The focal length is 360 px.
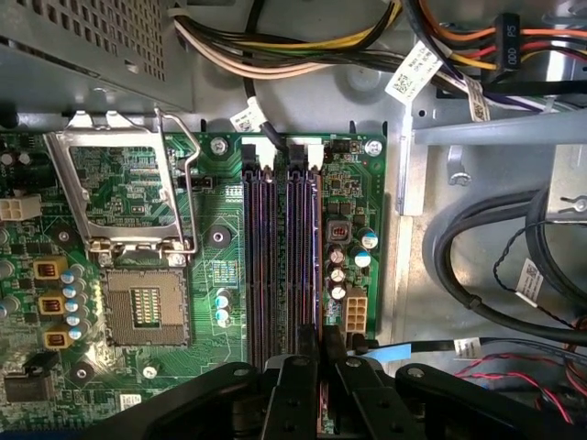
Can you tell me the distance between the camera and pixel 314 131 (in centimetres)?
17.8

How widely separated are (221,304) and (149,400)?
0.09 metres

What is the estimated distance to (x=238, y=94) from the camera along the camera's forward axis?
0.568ft

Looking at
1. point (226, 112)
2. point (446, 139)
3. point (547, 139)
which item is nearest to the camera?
point (547, 139)

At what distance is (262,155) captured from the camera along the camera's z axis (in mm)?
154

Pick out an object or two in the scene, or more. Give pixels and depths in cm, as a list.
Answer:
- green motherboard [221, 266]: 18.1 cm
- open processor socket [138, 303]: 18.3 cm

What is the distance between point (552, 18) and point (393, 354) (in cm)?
16.1

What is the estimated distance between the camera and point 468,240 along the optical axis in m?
0.20

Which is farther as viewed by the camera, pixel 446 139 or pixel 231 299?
pixel 231 299

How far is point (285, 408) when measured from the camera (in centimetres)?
8.6

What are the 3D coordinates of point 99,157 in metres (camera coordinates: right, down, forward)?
(-0.091, -0.031, 0.168)

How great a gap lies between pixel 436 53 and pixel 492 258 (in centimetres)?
12.3

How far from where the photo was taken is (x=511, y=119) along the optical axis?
0.10m

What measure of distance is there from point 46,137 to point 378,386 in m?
0.15

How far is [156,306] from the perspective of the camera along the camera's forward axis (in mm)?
184

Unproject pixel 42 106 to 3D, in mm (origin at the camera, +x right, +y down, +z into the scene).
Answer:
(-102, -48, 146)

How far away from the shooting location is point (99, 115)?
0.14m

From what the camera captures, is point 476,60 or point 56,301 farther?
point 56,301
